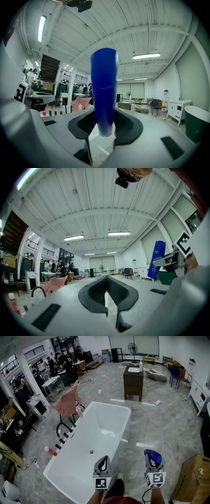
Prompt: Who's closer to the camera, the spot at pixel <136, 42> or the spot at pixel <142, 102>?
Response: The spot at pixel <136, 42>

Prompt: Who's closer to the camera, the spot at pixel <77, 55> or the spot at pixel <69, 91>?
Response: The spot at pixel <77, 55>

Prompt: Who's closer to the camera, the spot at pixel <129, 67> or the spot at pixel <121, 61>?
Response: The spot at pixel <121, 61>

